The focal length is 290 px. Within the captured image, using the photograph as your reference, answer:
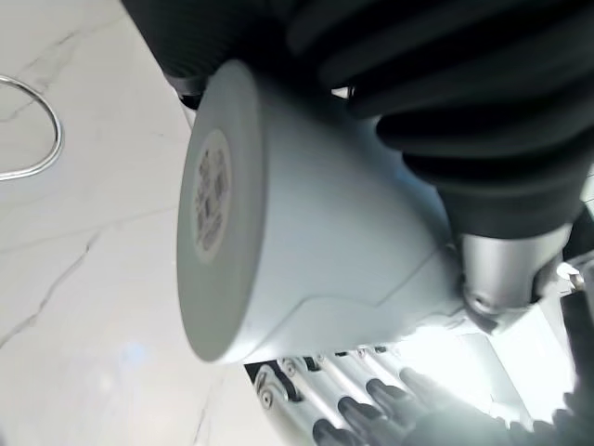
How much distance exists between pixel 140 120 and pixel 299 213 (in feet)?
1.811

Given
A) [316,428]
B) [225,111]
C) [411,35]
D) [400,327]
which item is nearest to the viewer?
[411,35]

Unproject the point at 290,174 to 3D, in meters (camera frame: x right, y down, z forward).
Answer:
(-0.003, -0.014, 0.061)

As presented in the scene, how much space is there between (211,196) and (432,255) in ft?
0.213

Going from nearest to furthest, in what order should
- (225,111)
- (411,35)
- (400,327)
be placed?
1. (411,35)
2. (225,111)
3. (400,327)

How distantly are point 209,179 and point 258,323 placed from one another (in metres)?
0.040

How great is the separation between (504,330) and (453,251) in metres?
0.035

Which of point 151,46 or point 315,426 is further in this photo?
point 315,426

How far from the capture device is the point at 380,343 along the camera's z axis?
0.092 metres

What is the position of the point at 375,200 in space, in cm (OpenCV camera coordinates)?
(1.8, -1.0, 7.2)

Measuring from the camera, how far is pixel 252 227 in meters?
0.061

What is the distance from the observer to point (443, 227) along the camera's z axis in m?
0.086

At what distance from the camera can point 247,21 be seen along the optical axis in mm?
60

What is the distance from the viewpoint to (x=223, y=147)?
0.232ft

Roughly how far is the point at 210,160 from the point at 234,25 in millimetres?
31

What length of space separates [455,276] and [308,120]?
2.65 inches

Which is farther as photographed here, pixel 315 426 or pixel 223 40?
pixel 315 426

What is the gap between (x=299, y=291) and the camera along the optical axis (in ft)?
0.219

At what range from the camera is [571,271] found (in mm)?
99

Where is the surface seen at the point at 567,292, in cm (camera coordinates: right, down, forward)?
(9.3, 1.8, 10.1)

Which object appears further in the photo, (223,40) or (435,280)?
(435,280)

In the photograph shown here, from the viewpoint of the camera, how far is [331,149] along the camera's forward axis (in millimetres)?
66

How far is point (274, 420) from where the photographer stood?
12.2 cm
